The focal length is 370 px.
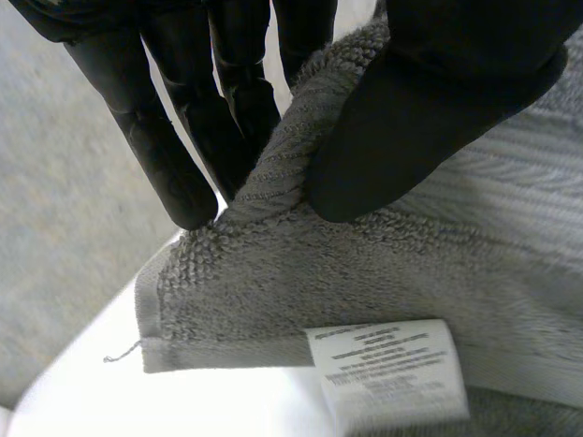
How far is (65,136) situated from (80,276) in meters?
0.23

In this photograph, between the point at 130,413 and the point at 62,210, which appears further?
the point at 62,210

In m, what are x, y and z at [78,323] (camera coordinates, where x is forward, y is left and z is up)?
(0.624, 0.366, -0.180)

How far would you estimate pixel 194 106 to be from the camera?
13.4 centimetres

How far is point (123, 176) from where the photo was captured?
2.009ft

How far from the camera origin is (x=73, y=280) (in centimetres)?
60.7

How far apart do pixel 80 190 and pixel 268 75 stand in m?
0.39

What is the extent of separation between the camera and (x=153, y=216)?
650mm

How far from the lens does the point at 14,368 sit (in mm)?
592

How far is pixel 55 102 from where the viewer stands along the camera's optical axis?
21.55 inches

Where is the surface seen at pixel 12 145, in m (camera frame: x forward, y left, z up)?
(0.533, 0.407, 0.107)

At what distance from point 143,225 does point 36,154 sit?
19.0 cm

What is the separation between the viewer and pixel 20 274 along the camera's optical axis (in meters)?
0.57

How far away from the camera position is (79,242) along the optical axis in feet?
1.97

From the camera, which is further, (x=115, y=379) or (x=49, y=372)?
(x=49, y=372)

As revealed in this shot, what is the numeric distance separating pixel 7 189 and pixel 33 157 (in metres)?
0.06
